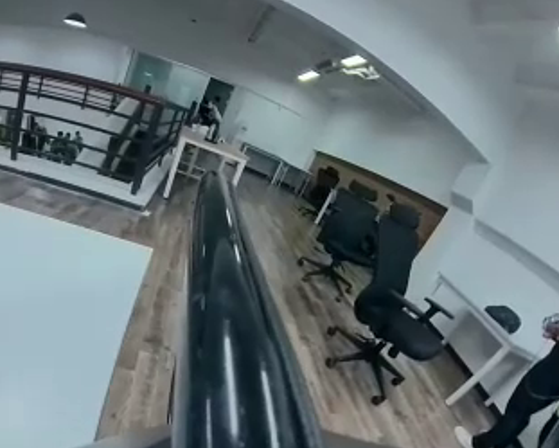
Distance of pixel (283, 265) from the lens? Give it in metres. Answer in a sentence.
The picture puts pixel (283, 265) at a depth of 3.00 m.
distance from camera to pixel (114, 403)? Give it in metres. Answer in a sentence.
The depth of pixel (114, 403) is 0.77 m.
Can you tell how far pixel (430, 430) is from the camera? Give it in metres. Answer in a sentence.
By my estimate, pixel (430, 430) is 1.56 m from the camera.
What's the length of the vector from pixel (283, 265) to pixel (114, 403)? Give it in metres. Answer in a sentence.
A string stretched from pixel (283, 265) to pixel (114, 403) would measure 2.35 m.
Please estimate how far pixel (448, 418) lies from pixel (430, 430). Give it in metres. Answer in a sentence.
The Euclidean distance from pixel (448, 418) to pixel (430, 430) measures 0.43 m.
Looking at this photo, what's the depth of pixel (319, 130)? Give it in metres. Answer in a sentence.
From the lens, pixel (319, 130) is about 7.06 m away.
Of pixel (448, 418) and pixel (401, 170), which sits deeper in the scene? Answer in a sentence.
Of pixel (448, 418) and pixel (401, 170), the more distant from the viewpoint is pixel (401, 170).
